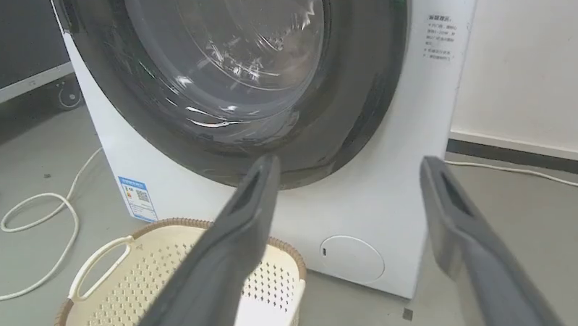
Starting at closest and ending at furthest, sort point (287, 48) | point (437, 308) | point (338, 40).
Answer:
point (338, 40) < point (287, 48) < point (437, 308)

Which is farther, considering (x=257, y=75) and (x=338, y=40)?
(x=257, y=75)

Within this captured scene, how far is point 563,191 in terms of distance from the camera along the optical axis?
0.810 meters

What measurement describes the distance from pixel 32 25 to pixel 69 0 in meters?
0.822

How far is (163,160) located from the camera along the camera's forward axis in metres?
0.663

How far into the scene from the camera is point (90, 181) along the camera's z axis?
100.2 centimetres

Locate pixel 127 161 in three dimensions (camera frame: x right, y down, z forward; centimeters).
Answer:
(-30.1, -0.3, 71.3)

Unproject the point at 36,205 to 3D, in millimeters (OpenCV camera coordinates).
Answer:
(-609, 101, 939)

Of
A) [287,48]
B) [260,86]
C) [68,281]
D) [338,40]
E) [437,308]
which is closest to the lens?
[338,40]

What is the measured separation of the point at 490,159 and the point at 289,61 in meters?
0.742

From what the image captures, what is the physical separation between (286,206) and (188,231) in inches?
6.71

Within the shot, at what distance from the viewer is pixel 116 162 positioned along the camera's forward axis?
72.9 centimetres

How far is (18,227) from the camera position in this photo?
874 mm

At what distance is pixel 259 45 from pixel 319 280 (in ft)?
1.437

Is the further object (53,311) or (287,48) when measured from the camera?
(53,311)

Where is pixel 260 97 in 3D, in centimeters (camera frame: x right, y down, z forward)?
(-4.1, -9.6, 52.7)

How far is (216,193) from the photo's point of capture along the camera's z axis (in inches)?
25.49

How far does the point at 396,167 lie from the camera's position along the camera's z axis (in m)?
0.458

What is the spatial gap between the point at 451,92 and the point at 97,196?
881 mm

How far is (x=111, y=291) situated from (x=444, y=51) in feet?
1.876

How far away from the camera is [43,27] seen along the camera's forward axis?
117.4 cm

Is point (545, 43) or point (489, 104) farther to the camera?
point (489, 104)

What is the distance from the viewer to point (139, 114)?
1.867 ft
